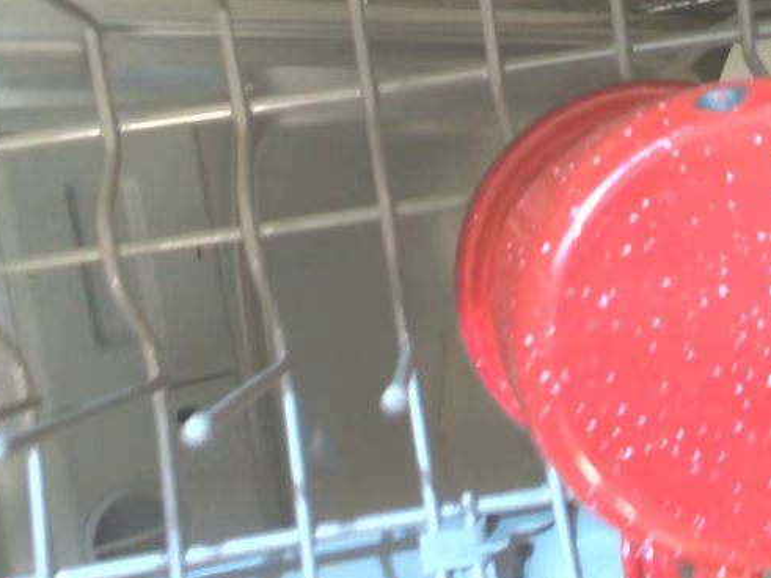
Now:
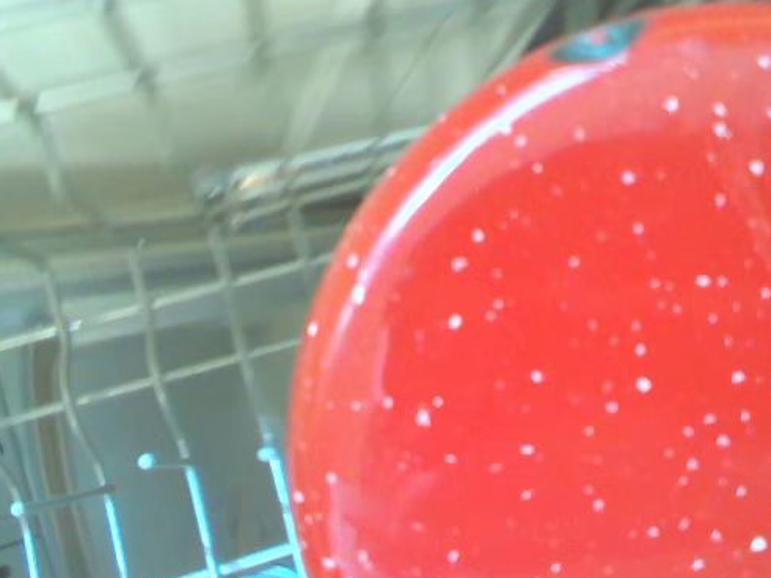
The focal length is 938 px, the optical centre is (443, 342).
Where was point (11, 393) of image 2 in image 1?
[216, 186]
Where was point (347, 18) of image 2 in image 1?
out of view
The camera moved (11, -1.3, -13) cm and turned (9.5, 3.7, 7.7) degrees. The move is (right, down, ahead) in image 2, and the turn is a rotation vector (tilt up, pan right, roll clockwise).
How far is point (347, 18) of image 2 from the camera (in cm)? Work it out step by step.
Match in image 1: out of view, so can't triangulate
Depth ≈ 26.4 cm
